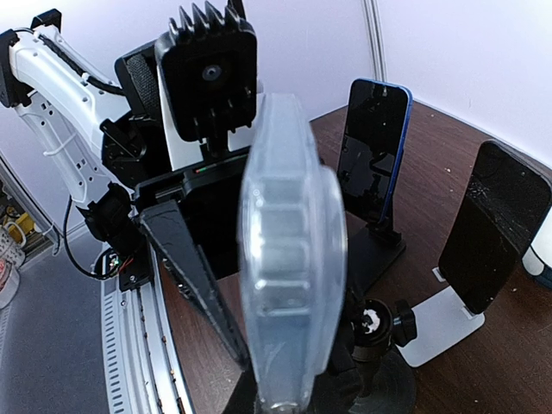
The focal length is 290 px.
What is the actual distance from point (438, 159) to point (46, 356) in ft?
2.699

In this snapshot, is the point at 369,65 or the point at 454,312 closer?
the point at 454,312

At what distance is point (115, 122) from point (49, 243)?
0.652m

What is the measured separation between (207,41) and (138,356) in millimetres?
415

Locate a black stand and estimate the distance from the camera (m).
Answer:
[371,250], 0.386 m

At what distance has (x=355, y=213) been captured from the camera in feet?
1.046

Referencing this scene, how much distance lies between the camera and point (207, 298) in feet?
0.347

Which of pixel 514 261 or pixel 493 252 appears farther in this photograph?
pixel 493 252

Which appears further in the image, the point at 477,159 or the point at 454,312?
the point at 454,312

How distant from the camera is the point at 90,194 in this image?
39.1 cm

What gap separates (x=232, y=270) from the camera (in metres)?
0.175

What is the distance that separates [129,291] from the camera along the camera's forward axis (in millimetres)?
440

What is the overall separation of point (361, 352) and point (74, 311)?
1.737ft

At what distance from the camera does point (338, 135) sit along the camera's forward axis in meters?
0.635

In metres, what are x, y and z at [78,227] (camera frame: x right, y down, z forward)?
(-0.519, 0.057, 0.628)

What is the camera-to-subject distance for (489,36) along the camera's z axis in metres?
0.414

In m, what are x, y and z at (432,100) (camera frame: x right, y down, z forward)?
(0.396, -0.271, 0.657)

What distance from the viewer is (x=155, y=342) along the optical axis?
0.361 meters
